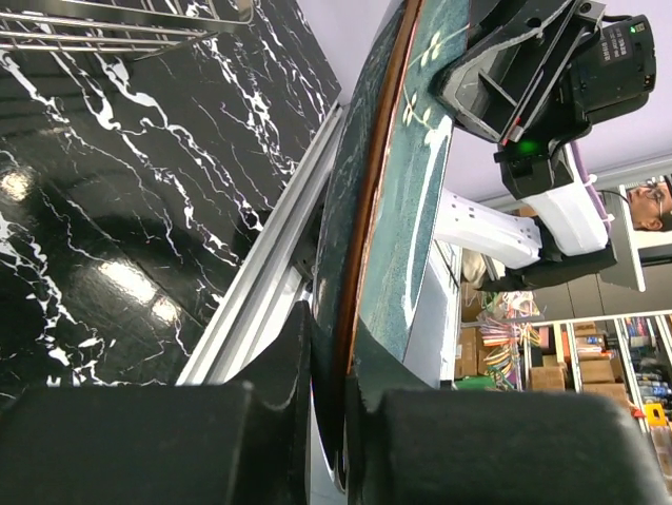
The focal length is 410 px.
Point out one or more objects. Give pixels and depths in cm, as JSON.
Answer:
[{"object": "plate", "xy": [368, 221], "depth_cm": 8.7}]

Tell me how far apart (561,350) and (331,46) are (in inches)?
143.81

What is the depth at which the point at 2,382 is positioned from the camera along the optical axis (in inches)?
9.44

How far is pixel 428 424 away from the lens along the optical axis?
3.8 centimetres

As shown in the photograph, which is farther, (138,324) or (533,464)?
(138,324)

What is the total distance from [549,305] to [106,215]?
402.4cm

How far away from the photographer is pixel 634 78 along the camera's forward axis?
296mm

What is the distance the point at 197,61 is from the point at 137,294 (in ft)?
0.846

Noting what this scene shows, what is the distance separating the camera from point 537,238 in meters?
0.563

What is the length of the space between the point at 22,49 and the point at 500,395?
0.376 m

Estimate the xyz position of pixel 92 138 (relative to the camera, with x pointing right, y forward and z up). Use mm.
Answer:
(-189, 317, 88)

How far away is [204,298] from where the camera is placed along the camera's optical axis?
0.380m

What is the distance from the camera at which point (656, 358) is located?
317.3 cm

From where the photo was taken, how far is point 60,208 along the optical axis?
0.941ft

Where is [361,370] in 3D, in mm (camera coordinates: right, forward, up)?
(5, 85, -25)

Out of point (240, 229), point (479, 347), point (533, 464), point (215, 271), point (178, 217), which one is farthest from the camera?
point (479, 347)

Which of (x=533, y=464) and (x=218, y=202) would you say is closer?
(x=533, y=464)

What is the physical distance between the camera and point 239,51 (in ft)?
1.629
